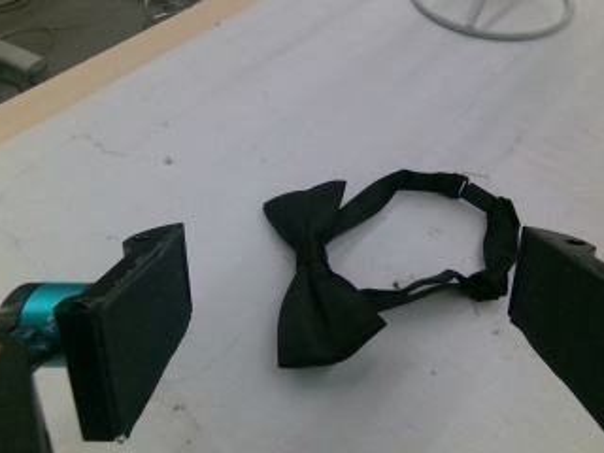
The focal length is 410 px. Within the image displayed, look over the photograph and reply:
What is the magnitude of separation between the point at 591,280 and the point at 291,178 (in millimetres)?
187

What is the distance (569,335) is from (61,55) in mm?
1712

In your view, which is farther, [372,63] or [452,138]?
[372,63]

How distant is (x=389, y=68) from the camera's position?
0.301m

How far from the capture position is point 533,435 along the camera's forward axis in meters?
0.168

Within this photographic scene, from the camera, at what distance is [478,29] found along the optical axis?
12.55 inches

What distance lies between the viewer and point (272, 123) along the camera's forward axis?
0.272m

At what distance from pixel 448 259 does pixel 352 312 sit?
0.229 feet

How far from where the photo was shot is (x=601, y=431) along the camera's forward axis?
0.167 m

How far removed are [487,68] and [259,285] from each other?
0.771ft

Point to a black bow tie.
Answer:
(325, 284)

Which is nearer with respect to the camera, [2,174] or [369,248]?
[369,248]

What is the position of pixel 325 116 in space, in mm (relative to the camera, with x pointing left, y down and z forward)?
(-16, -74, 275)

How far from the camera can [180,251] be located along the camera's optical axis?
0.302 feet

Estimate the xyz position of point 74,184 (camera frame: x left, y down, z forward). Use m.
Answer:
(0.136, -0.026, 0.247)

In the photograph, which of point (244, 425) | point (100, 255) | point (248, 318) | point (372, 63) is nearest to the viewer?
point (244, 425)

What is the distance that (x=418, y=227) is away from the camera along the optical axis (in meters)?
0.225

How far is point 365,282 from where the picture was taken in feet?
0.681
